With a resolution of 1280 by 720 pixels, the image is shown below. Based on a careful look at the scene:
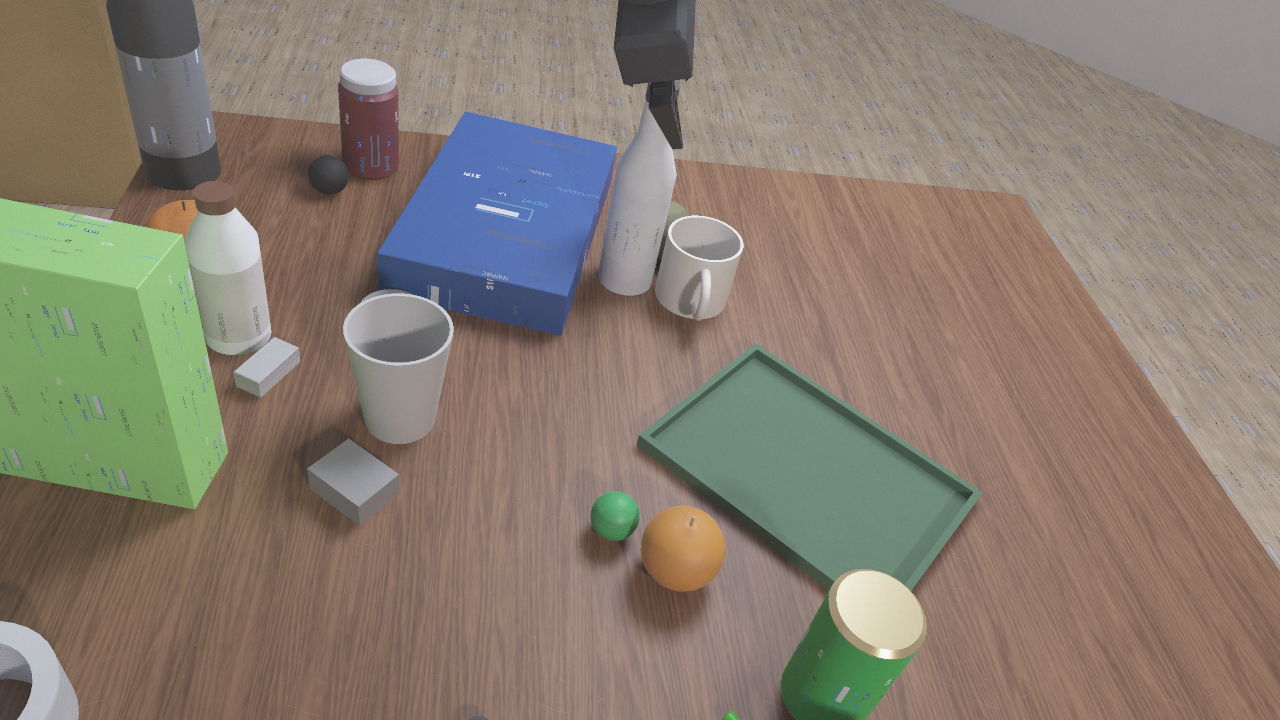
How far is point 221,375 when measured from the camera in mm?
800

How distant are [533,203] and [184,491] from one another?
45.8 cm

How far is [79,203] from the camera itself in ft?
6.114

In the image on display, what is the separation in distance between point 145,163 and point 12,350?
1.410 ft

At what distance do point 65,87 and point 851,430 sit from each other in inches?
63.57

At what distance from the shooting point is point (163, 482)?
679 mm

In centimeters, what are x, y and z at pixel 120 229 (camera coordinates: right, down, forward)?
(-33.4, -8.4, 58.6)

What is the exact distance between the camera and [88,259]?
56.1cm

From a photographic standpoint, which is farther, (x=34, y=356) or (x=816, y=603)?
(x=816, y=603)

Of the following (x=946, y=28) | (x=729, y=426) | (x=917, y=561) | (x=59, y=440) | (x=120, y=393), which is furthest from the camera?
(x=946, y=28)

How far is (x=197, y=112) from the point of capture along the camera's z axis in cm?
93.4

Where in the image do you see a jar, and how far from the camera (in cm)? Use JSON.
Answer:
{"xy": [369, 118], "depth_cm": 98.9}

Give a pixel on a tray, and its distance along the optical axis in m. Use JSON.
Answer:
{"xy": [810, 472], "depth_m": 0.832}

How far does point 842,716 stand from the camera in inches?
24.64

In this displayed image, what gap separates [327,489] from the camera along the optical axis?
28.04 inches

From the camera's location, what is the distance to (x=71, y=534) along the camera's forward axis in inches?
26.24

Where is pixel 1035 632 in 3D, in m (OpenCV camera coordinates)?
(0.326, 0.224, 0.750)

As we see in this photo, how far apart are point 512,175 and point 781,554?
20.23 inches

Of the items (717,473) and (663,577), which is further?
(717,473)
